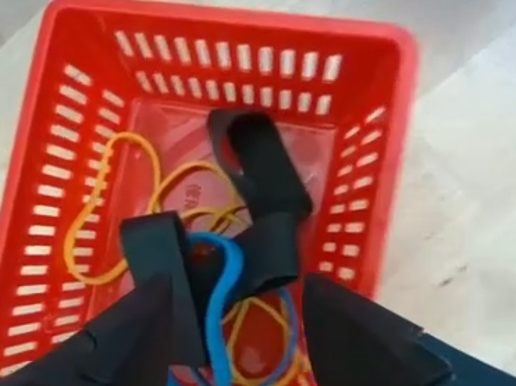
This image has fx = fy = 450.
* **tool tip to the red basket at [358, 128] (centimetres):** 8
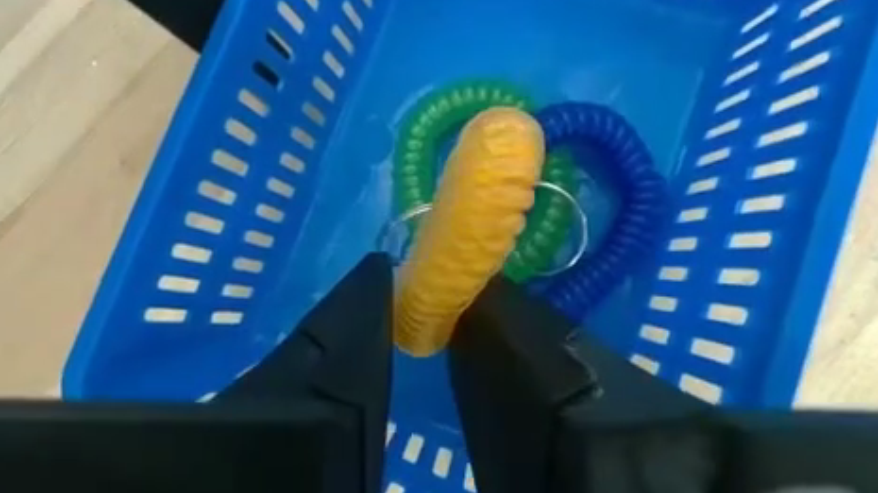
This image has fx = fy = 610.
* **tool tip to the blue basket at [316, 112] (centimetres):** 7
